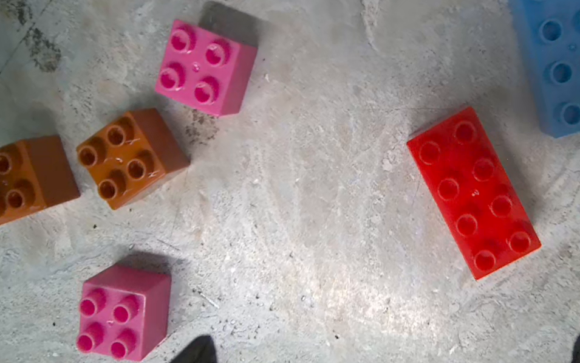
Depth of the spot at pixel <154, 95> from the viewer?

212 mm.

Please estimate how far the spot at pixel <221, 195> lies from the spot at pixel <269, 104>.

48 mm.

depth from camera for the spot at pixel <323, 264>

206 mm.

The spot at pixel <138, 190>: less than 100 mm from camera?

No.

Give me the depth of the spot at pixel <240, 72>.

187 mm.

